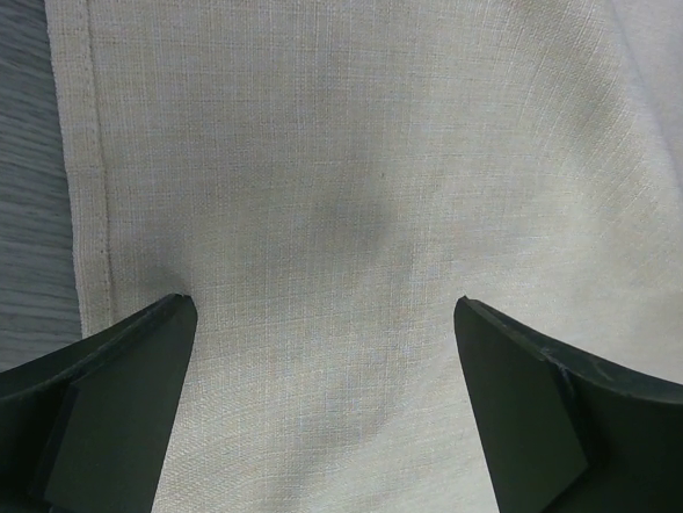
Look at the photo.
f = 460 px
Operator: Depth reading at point x=132, y=259 in centimeters?
Robot: 14.1 centimetres.
Operator: Which sits in front relative to the camera, point x=331, y=289 or point x=5, y=402?
Robot: Point x=5, y=402.
Operator: What's the distance from my viewpoint to point x=562, y=96 in centimeters?
Robot: 18.7 centimetres.
Operator: Distance between point x=331, y=289 and point x=157, y=211 please
[centimeters]
Robot: 6.8 centimetres.
